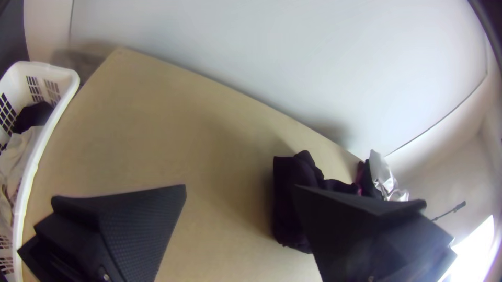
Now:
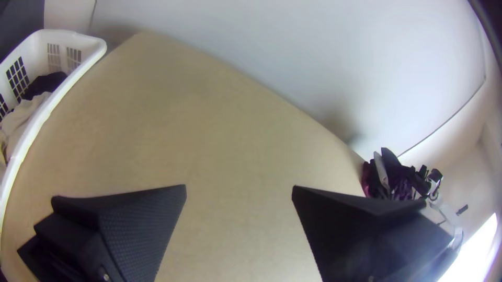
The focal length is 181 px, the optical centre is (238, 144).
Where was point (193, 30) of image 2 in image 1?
[171, 42]
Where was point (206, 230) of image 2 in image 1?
[190, 261]
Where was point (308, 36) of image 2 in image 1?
[294, 42]
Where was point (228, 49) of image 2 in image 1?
[209, 60]
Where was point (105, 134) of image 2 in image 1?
[90, 181]
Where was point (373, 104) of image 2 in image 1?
[365, 107]
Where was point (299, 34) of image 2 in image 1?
[284, 40]
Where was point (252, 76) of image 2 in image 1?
[237, 85]
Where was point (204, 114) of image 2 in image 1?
[182, 146]
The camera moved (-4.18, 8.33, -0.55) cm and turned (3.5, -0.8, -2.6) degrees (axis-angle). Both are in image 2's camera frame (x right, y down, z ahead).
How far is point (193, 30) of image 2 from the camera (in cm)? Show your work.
Same point in image 1: (171, 42)
Lens distortion: too large to triangulate
Depth ≈ 51.5 cm
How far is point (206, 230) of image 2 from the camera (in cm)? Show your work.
Same point in image 1: (190, 261)
Lens distortion: too large to triangulate
Depth ≈ 25.2 cm
